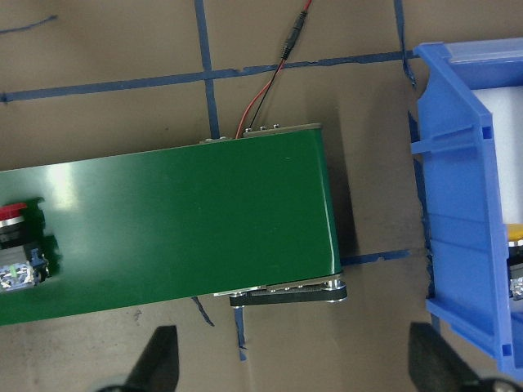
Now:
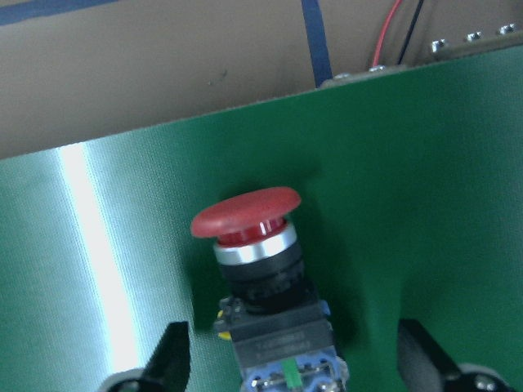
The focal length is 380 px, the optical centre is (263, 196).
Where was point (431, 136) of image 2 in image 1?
[241, 166]
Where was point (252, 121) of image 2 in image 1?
[169, 155]
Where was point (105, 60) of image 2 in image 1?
[107, 117]
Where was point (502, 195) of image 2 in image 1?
[268, 192]
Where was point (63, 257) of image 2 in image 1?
[85, 206]
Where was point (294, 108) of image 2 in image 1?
[186, 151]
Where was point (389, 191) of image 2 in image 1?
[223, 187]
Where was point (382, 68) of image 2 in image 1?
[224, 137]
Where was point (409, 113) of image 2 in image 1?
[232, 157]
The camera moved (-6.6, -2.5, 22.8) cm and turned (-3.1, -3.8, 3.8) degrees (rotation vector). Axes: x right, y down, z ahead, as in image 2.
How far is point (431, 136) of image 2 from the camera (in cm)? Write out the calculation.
Match in image 1: (241, 166)
Lens distortion: small
Corrected for the turn = (241, 166) rotated by (3.1, 3.8, -3.8) degrees = (264, 146)
Parallax in x = 264 - 431 = -167 px
Pixels from centre = 264 - 263 = 1 px
Depth = (focal length · move right - pixels from centre · move ahead) / parallax = (380 · (-6.6) - 1 · 22.8) / (-167) = (-2508 - 22.8) / (-167) = -2530.8 / (-167) = 15.2 cm
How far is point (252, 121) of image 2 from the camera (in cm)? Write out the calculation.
Match in image 1: (169, 155)
Lens distortion: small
Corrected for the turn = (169, 155) rotated by (3.1, 3.8, -3.8) degrees = (192, 140)
Parallax in x = 192 - 252 = -60 px
Pixels from centre = 192 - 263 = -71 px
Depth = (focal length · move right - pixels from centre · move ahead) / parallax = (380 · (-6.6) - (-71) · 22.8) / (-60) = (-2508 - (-1618.8)) / (-60) = -889.2 / (-60) = 14.8 cm
